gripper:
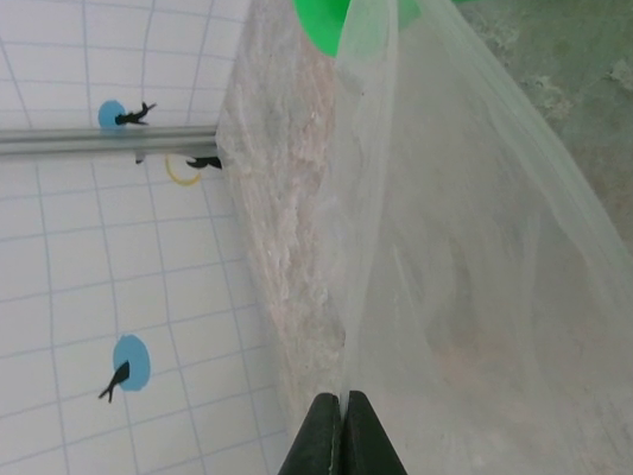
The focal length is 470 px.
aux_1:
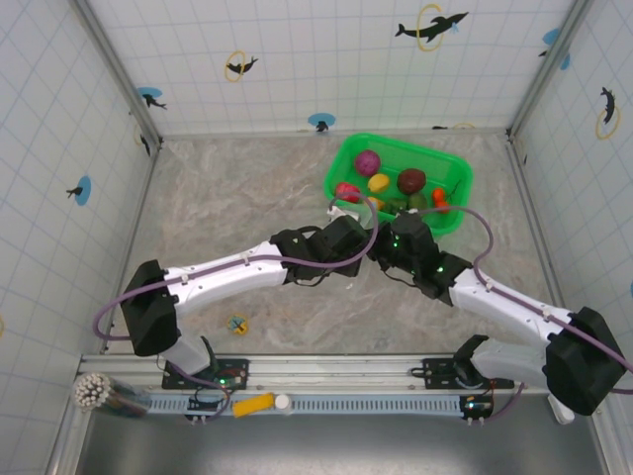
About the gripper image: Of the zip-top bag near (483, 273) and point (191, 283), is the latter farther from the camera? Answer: Yes.
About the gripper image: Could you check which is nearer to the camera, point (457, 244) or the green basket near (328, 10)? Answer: The green basket near (328, 10).
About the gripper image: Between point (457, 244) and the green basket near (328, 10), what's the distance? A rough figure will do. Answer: 15 centimeters.
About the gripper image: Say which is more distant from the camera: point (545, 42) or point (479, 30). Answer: Point (479, 30).
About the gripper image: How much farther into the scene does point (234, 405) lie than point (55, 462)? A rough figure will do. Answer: 11 centimeters.
